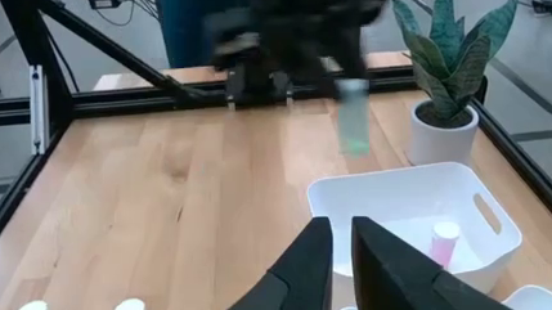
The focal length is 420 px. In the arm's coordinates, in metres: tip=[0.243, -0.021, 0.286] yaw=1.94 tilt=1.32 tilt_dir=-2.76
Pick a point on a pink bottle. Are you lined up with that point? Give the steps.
Pink bottle: pixel (443, 243)
Spot straight below the gripper: below the picture
Offset right in the picture ≈ 0.121 m
Offset up in the picture ≈ 0.227 m
Picture right, in the arm's axes = (cos(yaw), sin(yaw)) = (cos(1.94), sin(1.94)) = (-0.361, 0.933)
Picture up, in the arm's axes = (-sin(yaw), cos(yaw)) = (-0.933, -0.361)
Move = offset right × picture right + offset up × picture up = 0.121 × (-0.361, 0.933) + 0.227 × (-0.933, -0.361) = (-0.255, 0.031) m
Goal = tip + move = (0.243, -0.021) + (-0.255, 0.031) = (-0.012, 0.010) m
Distance to move = √((-0.255)² + 0.031²) = 0.257 m
Lined up (within 0.02 m)? 0.257 ≥ 0.02, so no
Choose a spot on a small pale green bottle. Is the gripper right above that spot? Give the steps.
Small pale green bottle: pixel (354, 115)
Spot straight below the gripper: below the picture
Offset right in the picture ≈ 0.027 m
Offset up in the picture ≈ 0.235 m
Picture right, in the arm's axes = (cos(yaw), sin(yaw)) = (cos(1.94), sin(1.94)) = (-0.361, 0.933)
Picture up, in the arm's axes = (-sin(yaw), cos(yaw)) = (-0.933, -0.361)
Move = offset right × picture right + offset up × picture up = 0.027 × (-0.361, 0.933) + 0.235 × (-0.933, -0.361) = (-0.229, -0.060) m
Goal = tip + move = (0.243, -0.021) + (-0.229, -0.060) = (0.014, -0.081) m
Distance to move = √((-0.229)² + (-0.060)²) = 0.237 m
Lined up (within 0.02 m)? 0.237 ≥ 0.02, so no
